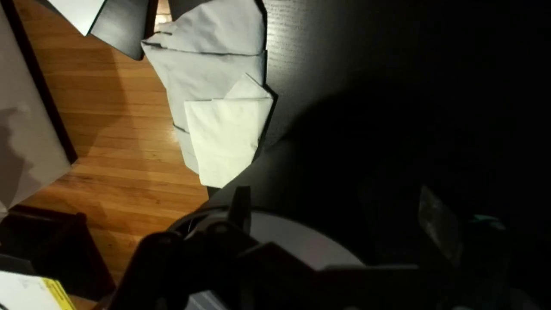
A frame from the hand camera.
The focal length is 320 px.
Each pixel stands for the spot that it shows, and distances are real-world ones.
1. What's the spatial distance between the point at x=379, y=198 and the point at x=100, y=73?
~137.3 cm
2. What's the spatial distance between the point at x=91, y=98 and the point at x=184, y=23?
~125.2 cm
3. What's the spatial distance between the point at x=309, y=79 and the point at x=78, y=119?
~151.3 cm
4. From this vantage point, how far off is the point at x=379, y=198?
~57.0 cm
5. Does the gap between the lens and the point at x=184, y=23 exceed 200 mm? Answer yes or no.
yes
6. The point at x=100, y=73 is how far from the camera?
~142.3 cm
